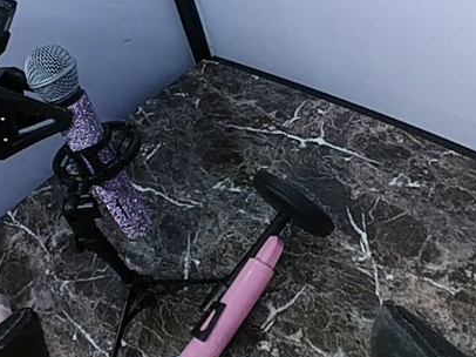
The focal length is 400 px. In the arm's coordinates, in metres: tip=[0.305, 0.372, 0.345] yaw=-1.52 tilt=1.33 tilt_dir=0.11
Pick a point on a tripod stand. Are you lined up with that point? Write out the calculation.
Tripod stand: at (144, 284)
Spot straight below the gripper: below the image
Offset right in the image ≈ -0.150 m
Offset up in the image ≈ 0.190 m
Image right, in the arm's axes = (cos(yaw), sin(yaw)) = (cos(-1.52), sin(-1.52)) = (0.051, -0.999)
Image up, in the arm's axes = (-sin(yaw), cos(yaw)) = (0.999, 0.051)
Move = offset right × image right + offset up × image up = -0.150 × (0.051, -0.999) + 0.190 × (0.999, 0.051) = (0.182, 0.160) m
Goal = tip + move = (0.305, 0.372) + (0.182, 0.160) = (0.487, 0.532) m
Distance to move = √(0.182² + 0.160²) = 0.242 m
Lined up (within 0.02 m)? 0.242 ≥ 0.02, so no
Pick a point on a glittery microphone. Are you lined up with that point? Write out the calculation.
Glittery microphone: at (122, 203)
Spot straight below the gripper: below the image
Offset right in the image ≈ -0.140 m
Offset up in the image ≈ 0.228 m
Image right, in the arm's axes = (cos(yaw), sin(yaw)) = (cos(-1.52), sin(-1.52)) = (0.051, -0.999)
Image up, in the arm's axes = (-sin(yaw), cos(yaw)) = (0.999, 0.051)
Move = offset right × image right + offset up × image up = -0.140 × (0.051, -0.999) + 0.228 × (0.999, 0.051) = (0.221, 0.151) m
Goal = tip + move = (0.305, 0.372) + (0.221, 0.151) = (0.526, 0.523) m
Distance to move = √(0.221² + 0.151²) = 0.268 m
Lined up (within 0.02 m)? 0.268 ≥ 0.02, so no
